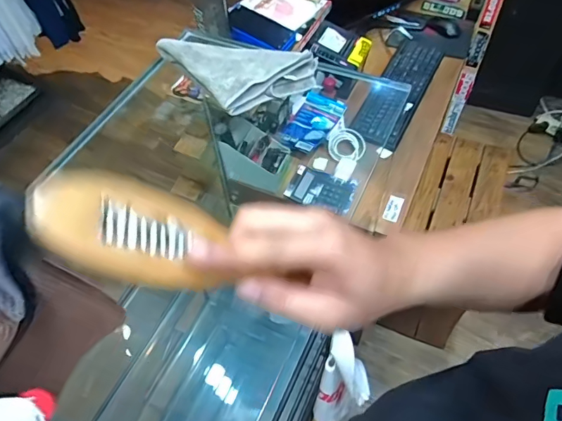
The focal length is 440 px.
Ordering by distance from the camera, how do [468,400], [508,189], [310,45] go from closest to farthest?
1. [468,400]
2. [310,45]
3. [508,189]

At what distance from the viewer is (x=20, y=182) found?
2.393 m

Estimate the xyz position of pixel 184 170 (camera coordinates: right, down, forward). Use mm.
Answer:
(-232, -95, 1042)

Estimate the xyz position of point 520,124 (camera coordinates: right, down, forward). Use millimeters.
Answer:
(1297, -464, 2359)

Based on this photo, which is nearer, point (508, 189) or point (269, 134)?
point (269, 134)

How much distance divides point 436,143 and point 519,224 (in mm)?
1216

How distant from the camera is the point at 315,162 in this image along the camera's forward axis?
3.689ft

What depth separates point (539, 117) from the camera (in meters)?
2.352

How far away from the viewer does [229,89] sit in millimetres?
611

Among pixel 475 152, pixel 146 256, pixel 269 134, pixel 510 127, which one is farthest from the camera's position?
pixel 510 127

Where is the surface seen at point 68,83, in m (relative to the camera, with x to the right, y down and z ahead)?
(-1.199, -0.718, 2.455)

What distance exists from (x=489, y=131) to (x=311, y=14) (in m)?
1.627

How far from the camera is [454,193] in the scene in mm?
1463

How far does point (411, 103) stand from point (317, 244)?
1059mm

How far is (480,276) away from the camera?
401 mm

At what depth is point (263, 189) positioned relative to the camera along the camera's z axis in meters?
1.089

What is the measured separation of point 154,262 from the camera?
23.5cm

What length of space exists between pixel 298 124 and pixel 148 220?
0.978 m

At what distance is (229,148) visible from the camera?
3.298 ft

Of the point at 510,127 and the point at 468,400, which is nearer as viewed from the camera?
the point at 468,400

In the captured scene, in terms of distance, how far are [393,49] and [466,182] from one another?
1.667 feet

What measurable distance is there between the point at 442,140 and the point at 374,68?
422 mm

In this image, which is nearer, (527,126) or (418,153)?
(418,153)
